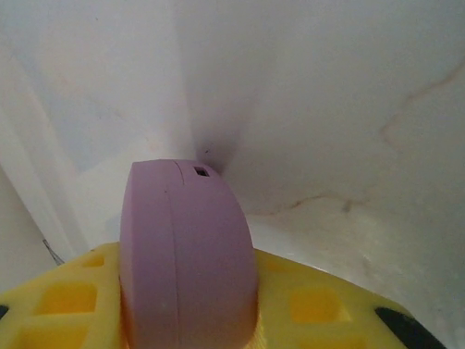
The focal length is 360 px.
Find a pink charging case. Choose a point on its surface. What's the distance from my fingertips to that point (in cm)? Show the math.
Where the fingertips would meet: at (190, 267), depth ≈ 9.4 cm
Pink charging case: at (189, 280), depth ≈ 6.7 cm
Forward = object depth − fingertip depth = 6.7 − 9.4 = -2.7 cm
Right of the fingertips ≈ 0.0 cm
Down from the fingertips ≈ -0.7 cm
Distance = √(forward² + right² + down²) = √((-2.7)² + 0.0² + (-0.7)²) = 2.8 cm
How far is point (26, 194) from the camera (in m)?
0.57
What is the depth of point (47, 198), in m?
0.40
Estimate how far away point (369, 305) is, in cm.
6.4
